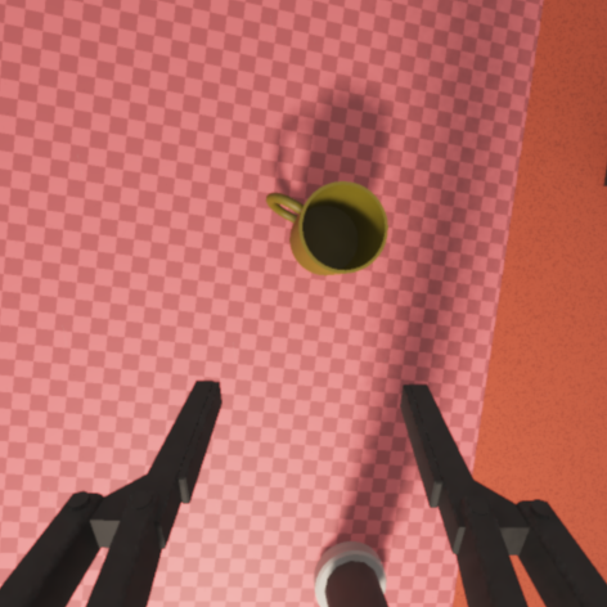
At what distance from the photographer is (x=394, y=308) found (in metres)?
0.483

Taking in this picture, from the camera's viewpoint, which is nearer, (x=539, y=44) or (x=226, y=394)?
(x=226, y=394)

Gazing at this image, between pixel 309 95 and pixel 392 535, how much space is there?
547mm

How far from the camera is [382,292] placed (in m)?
0.480

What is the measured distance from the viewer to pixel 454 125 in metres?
0.480

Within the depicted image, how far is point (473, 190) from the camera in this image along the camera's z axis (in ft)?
1.599

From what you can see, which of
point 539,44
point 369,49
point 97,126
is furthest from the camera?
point 539,44

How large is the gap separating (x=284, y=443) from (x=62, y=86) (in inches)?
18.22

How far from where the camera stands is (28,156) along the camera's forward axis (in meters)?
0.428

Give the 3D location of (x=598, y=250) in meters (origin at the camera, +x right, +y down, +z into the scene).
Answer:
(1.111, -0.199, 1.473)

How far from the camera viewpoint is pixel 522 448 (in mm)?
1478

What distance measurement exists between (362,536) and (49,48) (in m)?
0.660

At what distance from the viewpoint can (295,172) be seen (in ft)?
1.512

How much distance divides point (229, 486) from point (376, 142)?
17.53 inches

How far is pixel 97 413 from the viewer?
449mm

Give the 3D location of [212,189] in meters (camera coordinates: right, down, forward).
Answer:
(-0.102, -0.128, 0.451)
